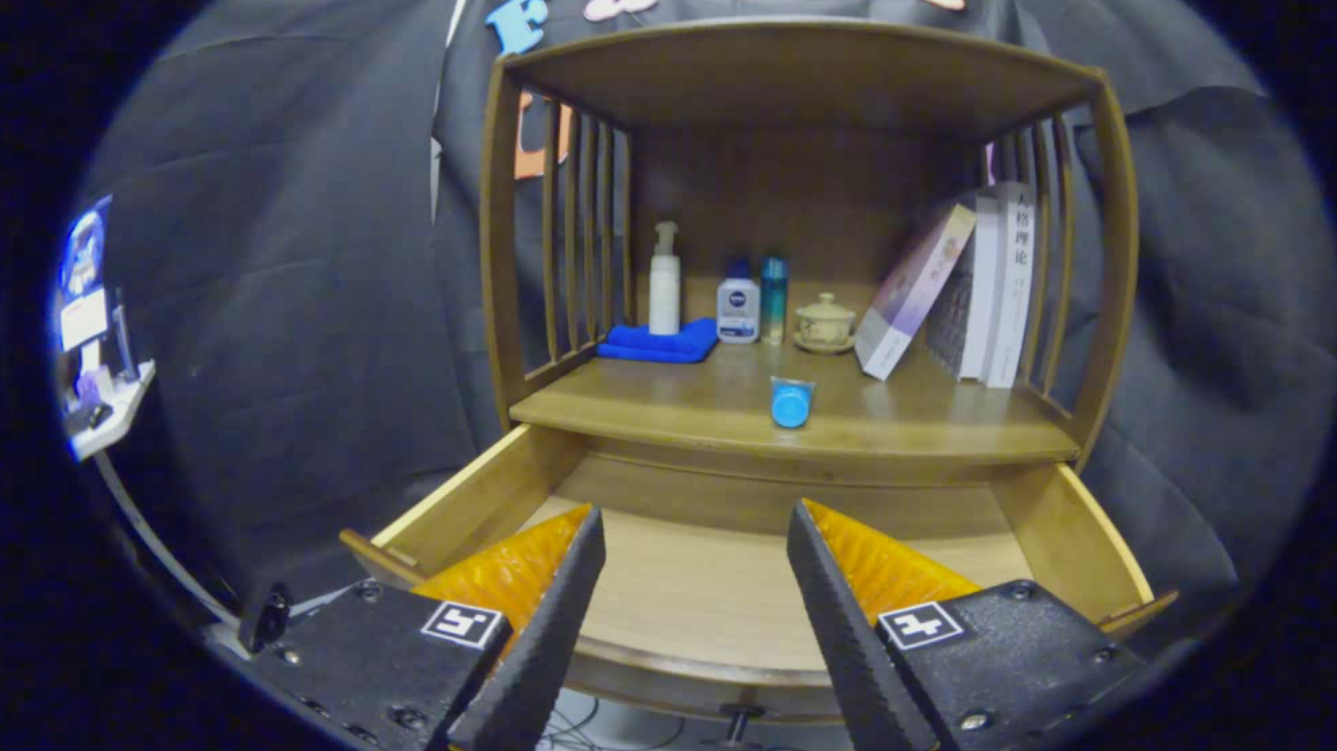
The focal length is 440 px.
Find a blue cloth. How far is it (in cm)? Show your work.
Position in the image: (630, 344)
Opposite edges: (597, 350), (717, 338)
Size in pixels = sqrt((717 - 597)^2 + (350 - 338)^2) = 121 px
Physical size ≈ 16.3 cm
Distance from the camera = focal length * physical size / size in pixels = 440 * 16.3 / 121 = 59.3 cm
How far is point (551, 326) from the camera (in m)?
0.465
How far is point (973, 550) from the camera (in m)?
0.305
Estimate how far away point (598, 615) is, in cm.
26.5
